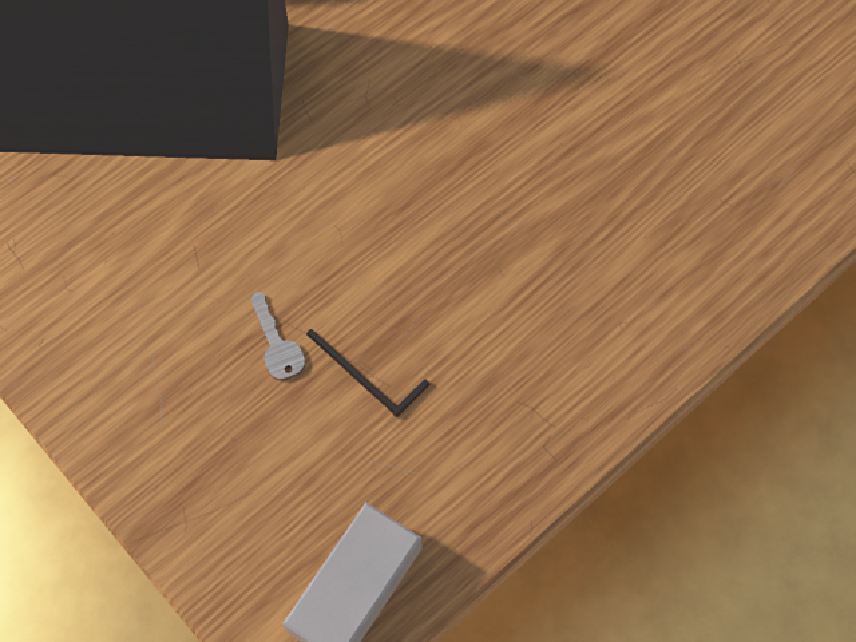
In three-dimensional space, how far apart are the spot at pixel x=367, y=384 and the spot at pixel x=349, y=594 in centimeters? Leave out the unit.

10.8

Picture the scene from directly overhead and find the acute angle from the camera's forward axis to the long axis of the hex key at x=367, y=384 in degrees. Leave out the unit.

46

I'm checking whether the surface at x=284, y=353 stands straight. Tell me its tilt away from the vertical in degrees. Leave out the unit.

90

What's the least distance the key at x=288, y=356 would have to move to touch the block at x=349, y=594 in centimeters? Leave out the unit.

7.8

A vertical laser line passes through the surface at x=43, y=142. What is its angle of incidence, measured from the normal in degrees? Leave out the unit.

58

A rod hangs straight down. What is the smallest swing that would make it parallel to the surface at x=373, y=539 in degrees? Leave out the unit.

90

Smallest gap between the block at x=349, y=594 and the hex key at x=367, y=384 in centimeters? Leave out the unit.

4.9

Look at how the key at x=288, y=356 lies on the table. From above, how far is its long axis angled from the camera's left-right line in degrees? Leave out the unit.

67

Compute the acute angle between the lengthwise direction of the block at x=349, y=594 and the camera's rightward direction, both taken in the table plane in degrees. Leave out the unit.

57

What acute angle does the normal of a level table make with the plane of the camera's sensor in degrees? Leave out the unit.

67

